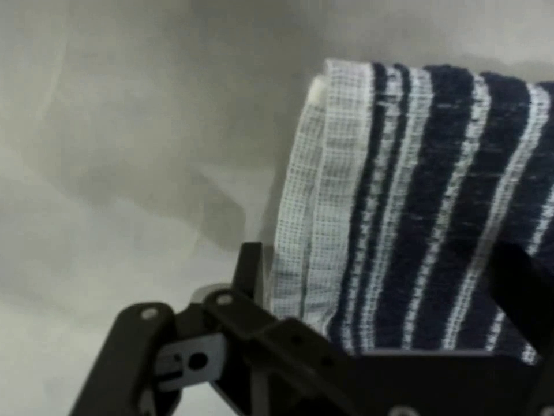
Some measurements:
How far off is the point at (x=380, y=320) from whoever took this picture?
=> 0.17 meters
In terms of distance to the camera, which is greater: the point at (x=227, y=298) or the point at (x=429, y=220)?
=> The point at (x=429, y=220)
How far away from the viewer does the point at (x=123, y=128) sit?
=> 0.15 meters
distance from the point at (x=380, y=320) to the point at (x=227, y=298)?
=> 0.08 meters
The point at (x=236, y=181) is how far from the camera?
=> 0.16 meters
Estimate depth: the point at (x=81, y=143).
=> 0.16 meters
